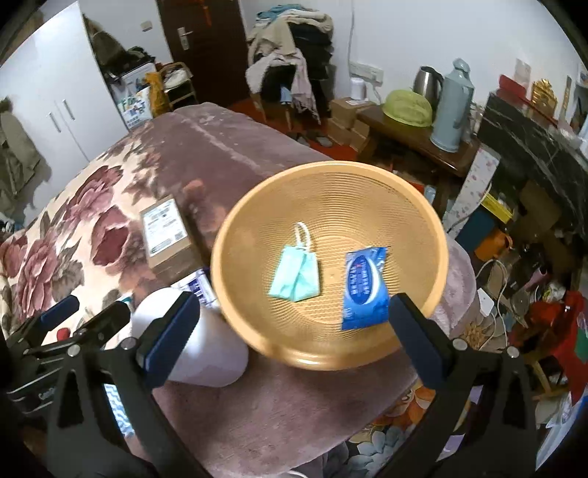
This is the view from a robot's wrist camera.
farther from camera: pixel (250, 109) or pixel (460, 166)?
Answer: pixel (250, 109)
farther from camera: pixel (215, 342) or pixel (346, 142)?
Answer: pixel (346, 142)
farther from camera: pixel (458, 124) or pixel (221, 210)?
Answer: pixel (458, 124)
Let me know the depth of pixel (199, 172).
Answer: ~54.5 cm
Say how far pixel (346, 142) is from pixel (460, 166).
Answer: ~92.7 cm
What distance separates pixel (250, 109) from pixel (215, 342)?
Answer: ~225.5 cm
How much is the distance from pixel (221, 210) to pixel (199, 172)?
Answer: ~17.1 cm
